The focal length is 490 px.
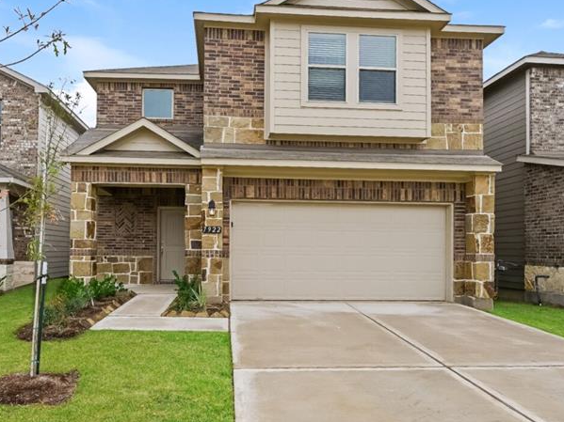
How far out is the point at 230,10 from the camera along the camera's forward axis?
11241mm

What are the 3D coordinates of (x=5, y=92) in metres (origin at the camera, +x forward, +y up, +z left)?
(13.88, 3.55, 8.30)

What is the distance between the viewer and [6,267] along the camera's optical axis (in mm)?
12373

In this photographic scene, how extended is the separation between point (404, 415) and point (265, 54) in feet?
28.5

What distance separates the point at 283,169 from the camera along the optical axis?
10.4 metres

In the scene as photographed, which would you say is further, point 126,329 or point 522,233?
point 522,233

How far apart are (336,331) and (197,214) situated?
4.15 metres

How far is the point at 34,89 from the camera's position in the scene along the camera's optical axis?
549 inches

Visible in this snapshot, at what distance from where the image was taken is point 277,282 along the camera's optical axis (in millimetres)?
10978

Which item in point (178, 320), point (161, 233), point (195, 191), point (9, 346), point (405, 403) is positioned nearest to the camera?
point (405, 403)

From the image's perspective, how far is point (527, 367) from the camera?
6305mm

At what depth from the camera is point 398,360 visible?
6372 millimetres

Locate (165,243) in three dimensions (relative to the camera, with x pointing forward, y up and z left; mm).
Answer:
(13652, -931, 3342)

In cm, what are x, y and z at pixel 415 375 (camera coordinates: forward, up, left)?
(577, -187, -149)

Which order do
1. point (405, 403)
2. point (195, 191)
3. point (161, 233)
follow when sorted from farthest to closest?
1. point (161, 233)
2. point (195, 191)
3. point (405, 403)

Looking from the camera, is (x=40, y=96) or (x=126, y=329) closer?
(x=126, y=329)

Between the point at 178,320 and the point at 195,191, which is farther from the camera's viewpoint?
the point at 195,191

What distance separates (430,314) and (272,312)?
307cm

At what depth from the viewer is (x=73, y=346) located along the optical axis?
20.8 ft

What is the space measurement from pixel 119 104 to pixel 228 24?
15.4 ft

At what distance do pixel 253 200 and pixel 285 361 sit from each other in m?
5.11

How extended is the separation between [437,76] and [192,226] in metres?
6.58

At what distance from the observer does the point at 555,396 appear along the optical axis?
208 inches
